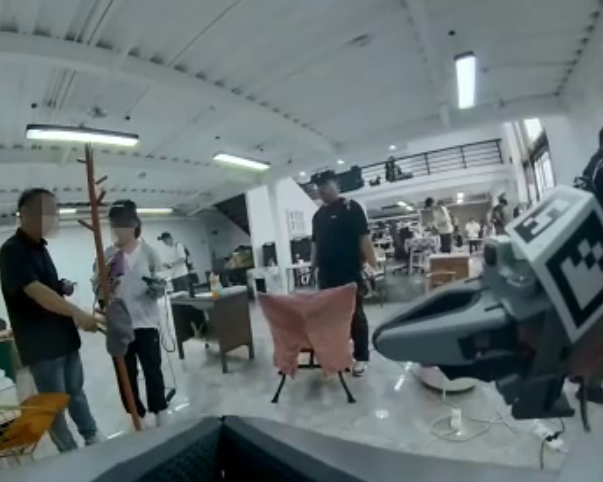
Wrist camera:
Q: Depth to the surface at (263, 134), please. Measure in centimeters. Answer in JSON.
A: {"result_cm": 409.8}
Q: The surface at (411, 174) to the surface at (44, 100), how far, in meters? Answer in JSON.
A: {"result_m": 5.646}
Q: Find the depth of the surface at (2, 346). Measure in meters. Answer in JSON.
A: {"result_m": 1.324}
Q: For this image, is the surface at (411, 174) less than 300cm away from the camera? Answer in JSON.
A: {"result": false}
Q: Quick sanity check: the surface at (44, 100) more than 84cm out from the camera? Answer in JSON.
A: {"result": true}
